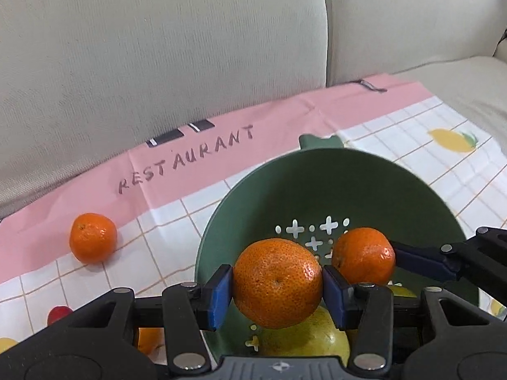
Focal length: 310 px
How wide is the large orange mandarin seen at 277,276, so I know how far to open the claw, in inches?
=> 1.6 in
Who's farther from the camera here, the large orange mandarin seen at 277,276 or the smooth yellow-green fruit seen at 316,337?
=> The smooth yellow-green fruit
